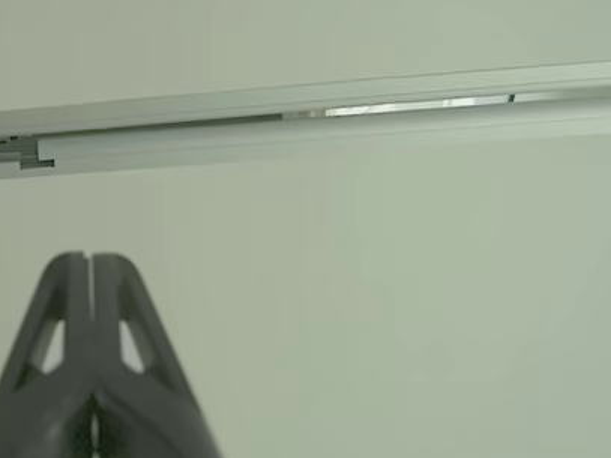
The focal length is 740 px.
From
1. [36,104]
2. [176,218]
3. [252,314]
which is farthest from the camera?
[252,314]

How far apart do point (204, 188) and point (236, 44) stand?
0.518 feet

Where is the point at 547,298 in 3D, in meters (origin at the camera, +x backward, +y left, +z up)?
(-1.008, -0.289, -0.084)

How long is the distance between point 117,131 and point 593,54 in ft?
1.624

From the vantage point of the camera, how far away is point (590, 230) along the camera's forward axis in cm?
96.9

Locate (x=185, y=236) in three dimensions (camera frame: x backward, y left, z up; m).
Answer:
(-0.810, 0.130, -0.008)

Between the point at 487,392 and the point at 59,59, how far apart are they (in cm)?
72.5

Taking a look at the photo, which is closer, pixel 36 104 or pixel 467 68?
pixel 36 104

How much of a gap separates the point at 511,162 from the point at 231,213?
310 mm

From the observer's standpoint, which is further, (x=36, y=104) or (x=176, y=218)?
(x=176, y=218)

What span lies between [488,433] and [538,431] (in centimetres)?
7.5

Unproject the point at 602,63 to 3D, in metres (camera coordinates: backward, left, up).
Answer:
(-0.853, -0.299, 0.172)

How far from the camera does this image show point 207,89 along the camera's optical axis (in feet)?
2.404

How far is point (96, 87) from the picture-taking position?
2.272ft

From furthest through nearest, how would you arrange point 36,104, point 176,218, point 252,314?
point 252,314 → point 176,218 → point 36,104

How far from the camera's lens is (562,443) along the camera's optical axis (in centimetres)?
117.1

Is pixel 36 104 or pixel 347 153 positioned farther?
pixel 347 153

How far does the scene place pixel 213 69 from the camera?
72.4 cm

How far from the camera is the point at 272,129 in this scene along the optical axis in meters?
0.782

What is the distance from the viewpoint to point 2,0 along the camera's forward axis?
62.0 cm

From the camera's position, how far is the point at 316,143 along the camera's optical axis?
0.800 m

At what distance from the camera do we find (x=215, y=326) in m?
0.888

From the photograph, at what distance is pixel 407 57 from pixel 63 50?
0.343 metres
